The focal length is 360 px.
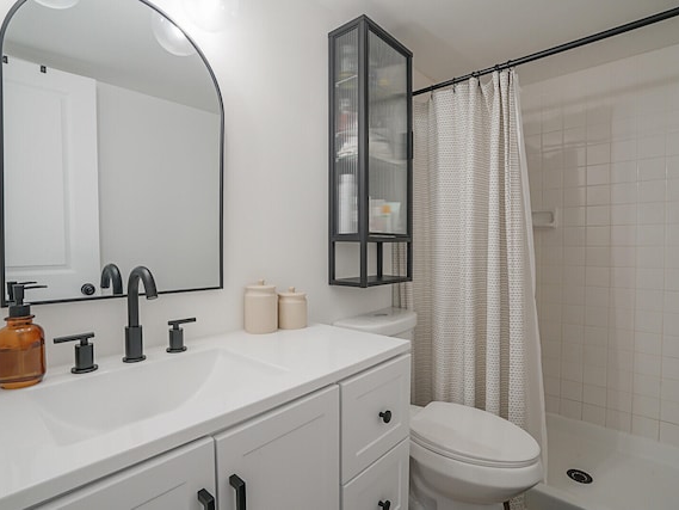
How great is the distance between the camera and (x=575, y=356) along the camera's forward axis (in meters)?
2.22

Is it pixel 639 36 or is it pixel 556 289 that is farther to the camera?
pixel 556 289

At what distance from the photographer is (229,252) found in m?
1.17

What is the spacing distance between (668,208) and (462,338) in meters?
1.37

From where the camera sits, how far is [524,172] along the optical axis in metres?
1.59

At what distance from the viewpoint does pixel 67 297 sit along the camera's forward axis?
2.76ft

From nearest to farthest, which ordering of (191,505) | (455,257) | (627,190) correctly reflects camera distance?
(191,505) → (455,257) → (627,190)

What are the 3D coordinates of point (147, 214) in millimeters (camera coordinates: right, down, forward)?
(-534, -113, 986)

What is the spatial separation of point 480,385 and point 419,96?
5.08 feet

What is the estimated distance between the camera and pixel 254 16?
1234 millimetres

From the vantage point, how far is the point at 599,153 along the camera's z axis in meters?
2.12

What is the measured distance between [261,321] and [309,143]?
2.40 feet

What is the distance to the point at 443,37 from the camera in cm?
175

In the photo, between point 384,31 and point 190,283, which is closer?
point 190,283

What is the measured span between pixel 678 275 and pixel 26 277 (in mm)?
2737

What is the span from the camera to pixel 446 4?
4.90 ft

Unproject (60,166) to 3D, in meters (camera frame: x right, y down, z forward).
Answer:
(-0.66, -0.21, 0.83)

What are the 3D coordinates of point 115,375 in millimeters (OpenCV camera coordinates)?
(-506, 271, 801)

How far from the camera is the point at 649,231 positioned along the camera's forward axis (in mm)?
1977

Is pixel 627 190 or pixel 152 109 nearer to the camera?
pixel 152 109

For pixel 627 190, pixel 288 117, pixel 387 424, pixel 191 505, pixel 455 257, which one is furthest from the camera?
pixel 627 190

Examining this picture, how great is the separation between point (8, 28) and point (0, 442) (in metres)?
0.85

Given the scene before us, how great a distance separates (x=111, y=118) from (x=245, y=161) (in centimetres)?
40
